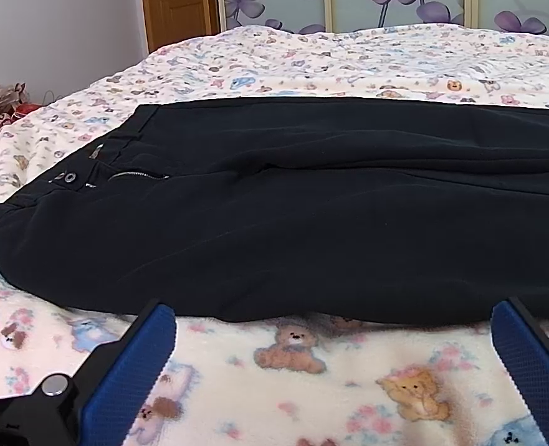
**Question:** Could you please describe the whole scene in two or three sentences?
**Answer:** A pair of black trousers lies spread across a pale, soft-looking blanket printed with teddy bears and pink flowers. Two blue pads on black mounts reach in from the lower corners of the view. In the background there are a plain light wall, a brown wooden surface and pale panels decorated with purple flowers.

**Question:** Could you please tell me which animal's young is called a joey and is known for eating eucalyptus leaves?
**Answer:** The koala

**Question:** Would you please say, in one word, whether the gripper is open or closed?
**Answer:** Open

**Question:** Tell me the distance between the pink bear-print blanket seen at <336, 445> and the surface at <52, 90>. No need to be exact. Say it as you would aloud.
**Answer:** fifty-two inches

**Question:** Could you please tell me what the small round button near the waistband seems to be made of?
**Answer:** The button seems to be made of metal.

